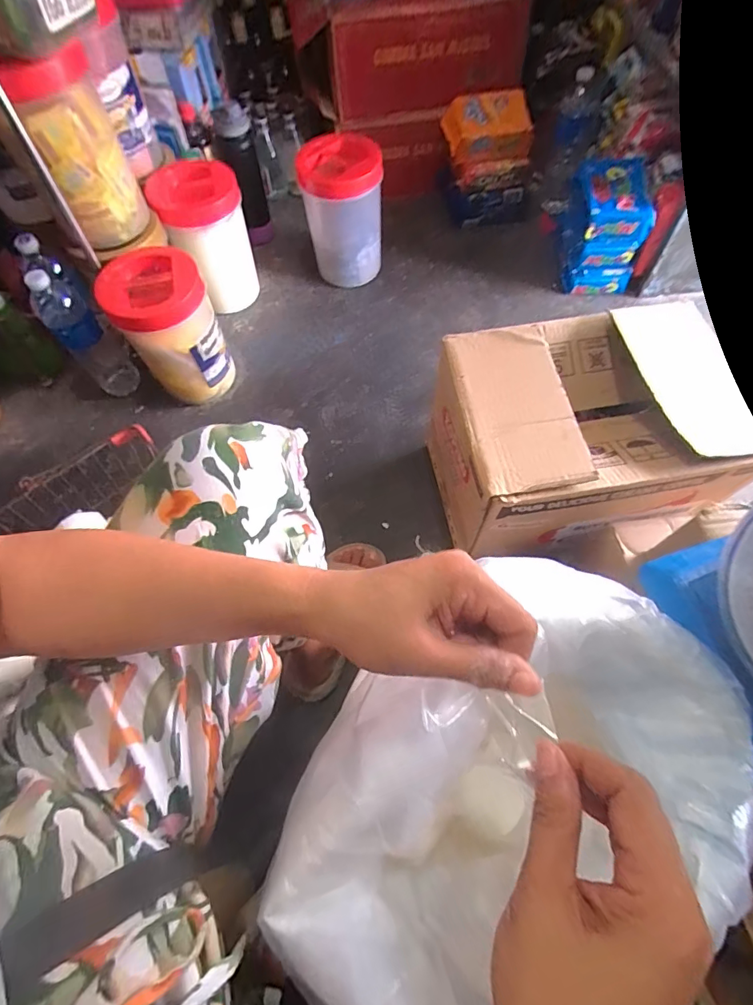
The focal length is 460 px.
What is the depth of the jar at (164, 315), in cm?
84.4
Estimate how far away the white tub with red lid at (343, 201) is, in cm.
99.8
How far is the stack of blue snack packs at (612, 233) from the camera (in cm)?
94.0
